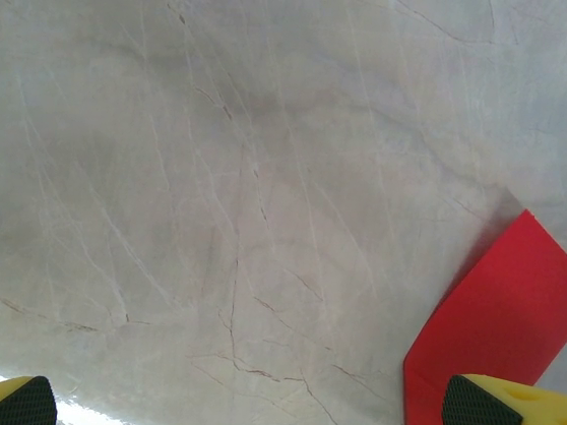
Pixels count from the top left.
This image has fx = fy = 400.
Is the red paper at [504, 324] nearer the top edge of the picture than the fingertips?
yes
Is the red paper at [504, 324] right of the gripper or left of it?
right
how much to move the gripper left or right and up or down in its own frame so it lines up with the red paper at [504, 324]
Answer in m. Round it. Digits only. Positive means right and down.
(0.15, 0.07)
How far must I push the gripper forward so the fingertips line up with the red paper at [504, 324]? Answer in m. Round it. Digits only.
0.11
